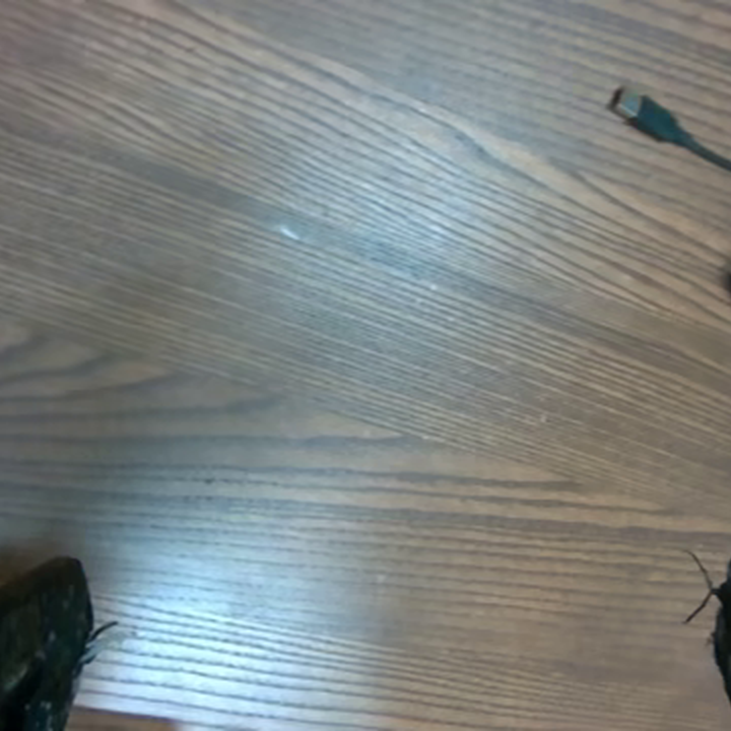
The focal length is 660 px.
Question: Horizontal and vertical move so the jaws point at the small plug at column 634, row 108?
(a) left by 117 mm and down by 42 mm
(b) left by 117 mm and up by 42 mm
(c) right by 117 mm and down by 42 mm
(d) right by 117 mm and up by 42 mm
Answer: (d)

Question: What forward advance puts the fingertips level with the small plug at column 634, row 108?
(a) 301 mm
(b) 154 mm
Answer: (a)

